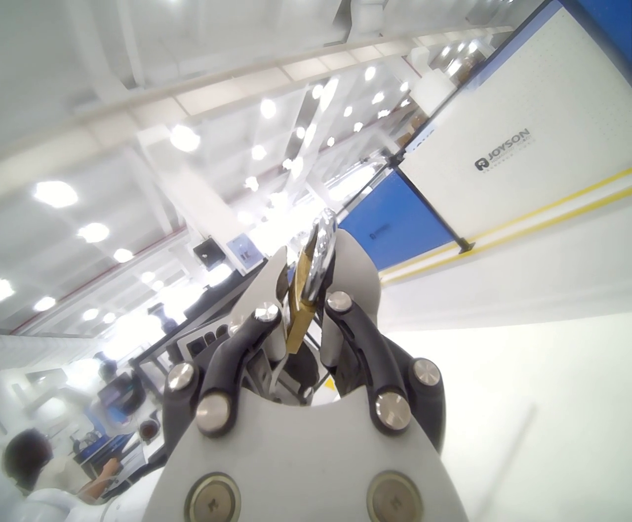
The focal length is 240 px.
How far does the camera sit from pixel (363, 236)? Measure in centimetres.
That's 331 cm.
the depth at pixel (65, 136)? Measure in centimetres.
The camera is 195 cm from pixel (65, 136).
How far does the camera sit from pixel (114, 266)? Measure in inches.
Approximately 155 in.
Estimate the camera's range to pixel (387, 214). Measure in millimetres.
2798 mm from the camera.
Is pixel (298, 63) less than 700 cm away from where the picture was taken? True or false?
true
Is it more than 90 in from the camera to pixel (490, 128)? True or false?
false
